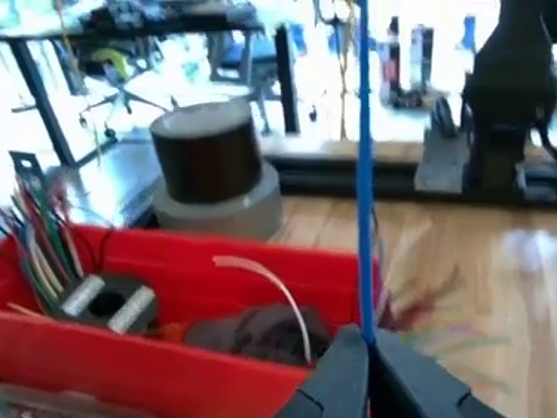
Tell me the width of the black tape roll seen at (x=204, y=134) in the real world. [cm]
Approx. 9.0 centimeters.
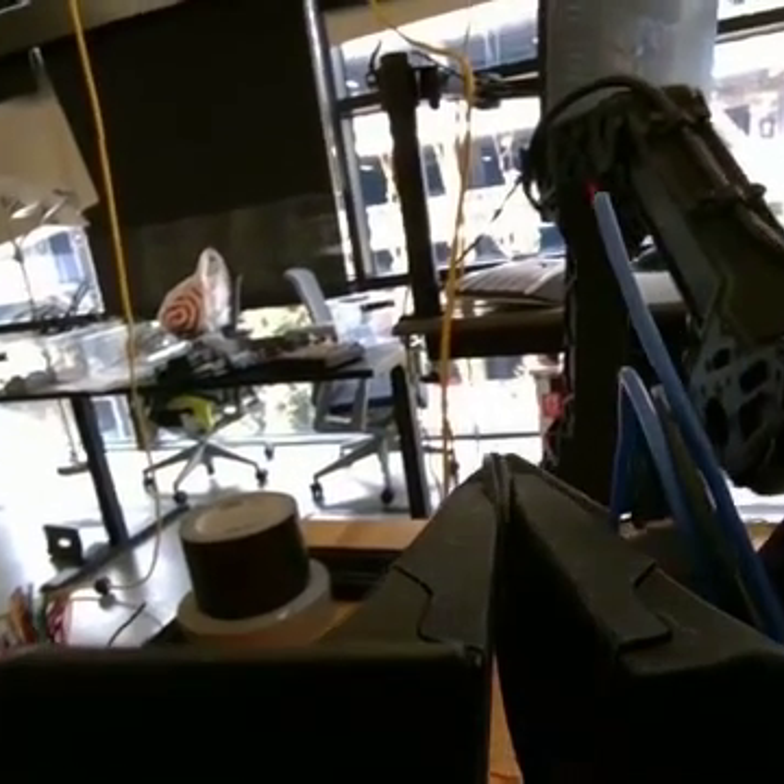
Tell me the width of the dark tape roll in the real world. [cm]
Approx. 9.8 centimeters.
